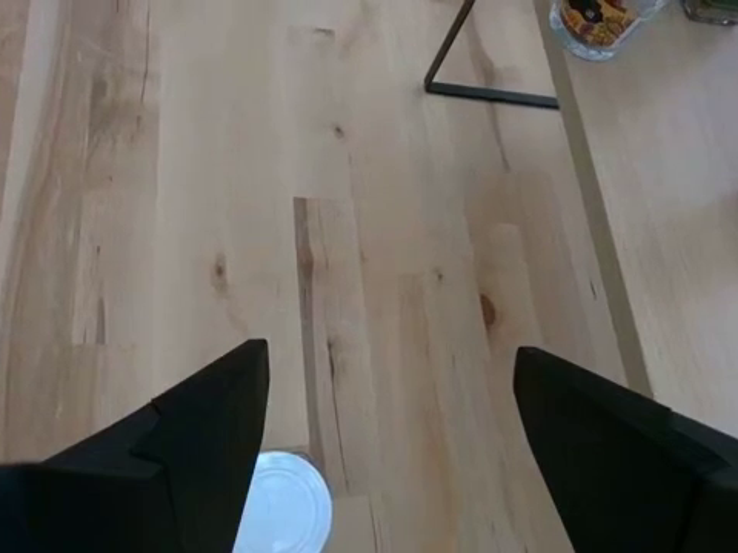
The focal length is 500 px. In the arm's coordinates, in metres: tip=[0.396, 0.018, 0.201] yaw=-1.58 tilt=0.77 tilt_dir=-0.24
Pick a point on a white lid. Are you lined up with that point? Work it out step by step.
White lid: pixel (286, 523)
Going straight down, the gripper lands at: (290, 439)
Offset right in the picture: about -0.011 m
Offset up in the picture: about -0.038 m
Picture right, in the arm's axes = (cos(yaw), sin(yaw)) = (cos(-1.58), sin(-1.58)) = (-0.009, -1.000)
Picture up, in the arm's axes = (-sin(yaw), cos(yaw)) = (1.000, -0.009)
Move = offset right * picture right + offset up * picture up = -0.011 * (-0.009, -1.000) + (-0.038) * (1.000, -0.009) = (-0.038, 0.011) m
New position = tip + move = (0.396, 0.018) + (-0.038, 0.011) = (0.358, 0.029) m
Length of the move = sqrt((-0.038)^2 + 0.011^2) = 0.040 m
Lined up (within 0.02 m)? 0.040 >= 0.02, so no
